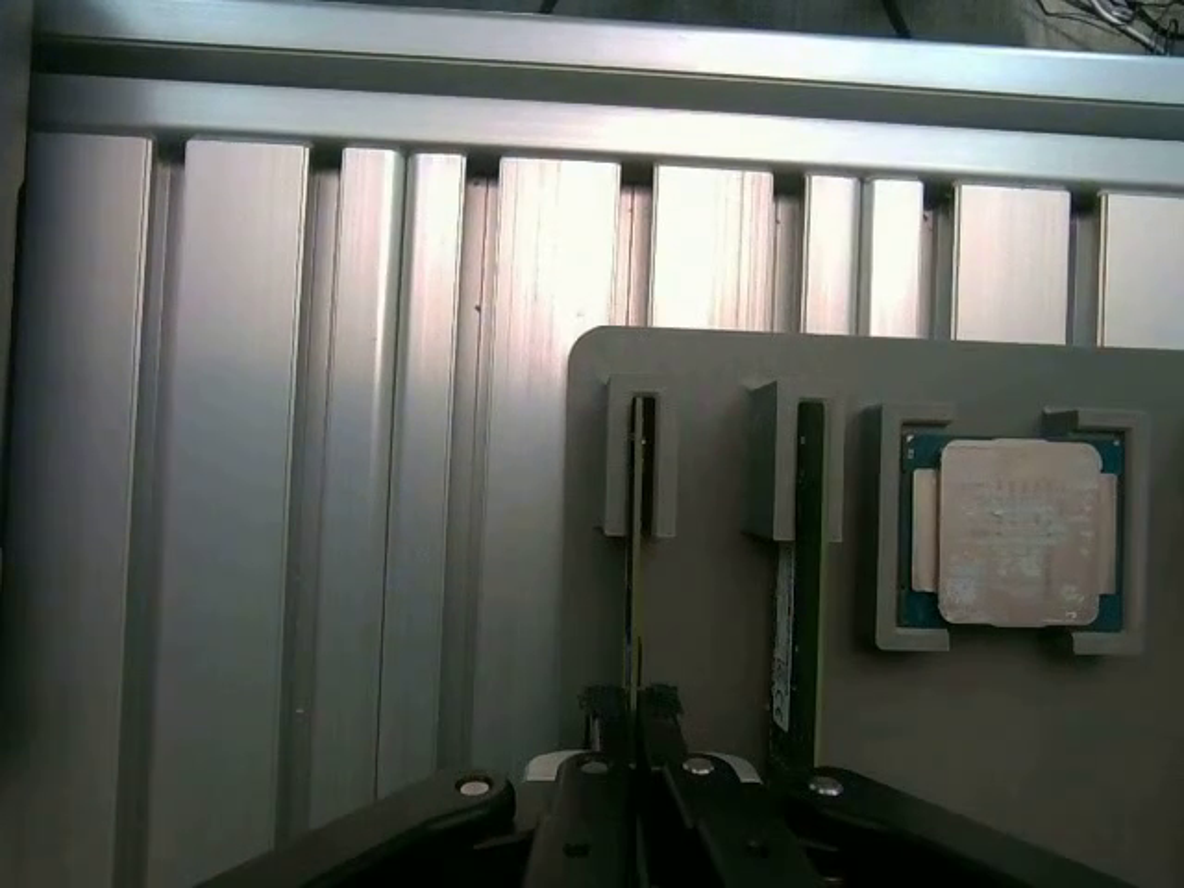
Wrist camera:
[INFO] the square silver processor chip at 1022,504 range from camera (cm): 16.7
[INFO] the square silver processor chip at 1022,504_width (cm): 4.0
